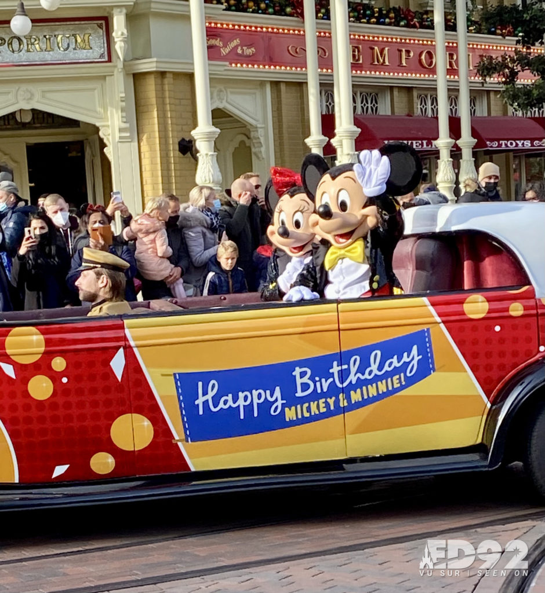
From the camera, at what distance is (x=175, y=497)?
5582 millimetres

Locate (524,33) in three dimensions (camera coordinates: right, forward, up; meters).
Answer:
(4.84, 21.38, 5.06)

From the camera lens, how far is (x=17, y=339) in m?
5.50

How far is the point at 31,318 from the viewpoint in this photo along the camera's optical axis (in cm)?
638

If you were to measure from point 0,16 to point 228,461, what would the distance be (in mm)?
12365

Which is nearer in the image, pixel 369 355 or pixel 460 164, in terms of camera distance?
pixel 369 355

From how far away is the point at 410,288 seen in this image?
20.2 ft

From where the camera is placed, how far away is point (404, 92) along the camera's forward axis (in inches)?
914

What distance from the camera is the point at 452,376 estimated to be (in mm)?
5707

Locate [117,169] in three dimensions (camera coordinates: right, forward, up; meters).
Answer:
(-2.42, 17.45, 1.99)

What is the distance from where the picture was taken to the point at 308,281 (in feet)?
20.7

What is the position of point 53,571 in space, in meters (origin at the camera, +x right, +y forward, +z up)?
(-1.03, 5.23, -1.29)

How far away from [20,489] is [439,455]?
214 cm

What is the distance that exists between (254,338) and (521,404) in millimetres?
1395

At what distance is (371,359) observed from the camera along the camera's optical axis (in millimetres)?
5672

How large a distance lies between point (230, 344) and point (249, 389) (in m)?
0.25

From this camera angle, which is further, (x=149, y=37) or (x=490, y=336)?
(x=149, y=37)

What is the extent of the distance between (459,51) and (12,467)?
17.1 meters

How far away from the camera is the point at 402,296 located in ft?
18.7

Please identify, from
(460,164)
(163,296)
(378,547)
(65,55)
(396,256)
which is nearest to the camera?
(378,547)

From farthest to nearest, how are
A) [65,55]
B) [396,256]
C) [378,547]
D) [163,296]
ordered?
[65,55]
[163,296]
[396,256]
[378,547]

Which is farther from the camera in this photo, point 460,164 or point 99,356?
point 460,164

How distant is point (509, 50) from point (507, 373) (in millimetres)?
21351
